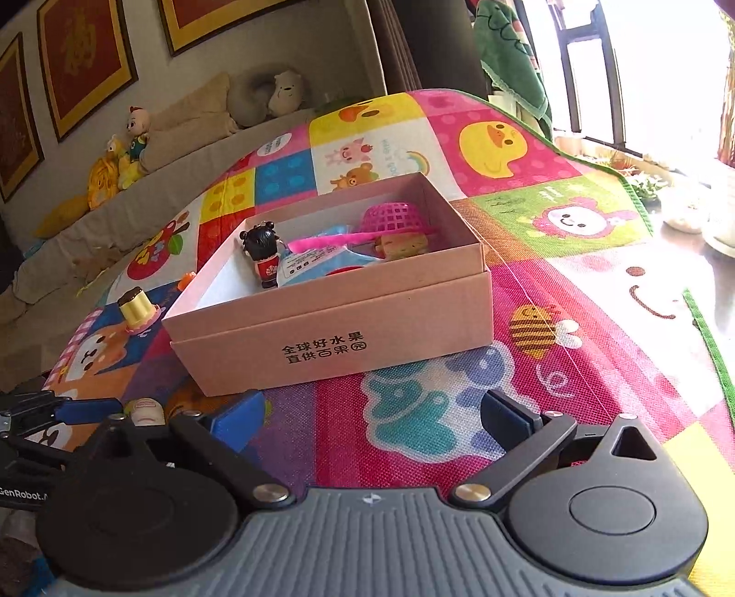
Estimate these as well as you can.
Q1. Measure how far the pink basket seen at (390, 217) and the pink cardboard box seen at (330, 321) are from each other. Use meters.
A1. 0.147 m.

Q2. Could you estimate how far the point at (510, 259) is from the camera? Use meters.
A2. 0.280 m.

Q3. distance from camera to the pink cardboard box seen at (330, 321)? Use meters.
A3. 0.185 m.

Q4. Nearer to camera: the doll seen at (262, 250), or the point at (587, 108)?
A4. The doll seen at (262, 250).

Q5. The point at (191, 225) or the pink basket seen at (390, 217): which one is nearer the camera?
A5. The pink basket seen at (390, 217).

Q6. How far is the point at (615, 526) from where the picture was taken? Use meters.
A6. 0.039 m.

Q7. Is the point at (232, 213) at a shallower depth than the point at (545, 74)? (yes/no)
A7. Yes.

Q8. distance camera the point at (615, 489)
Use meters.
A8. 0.049 m.

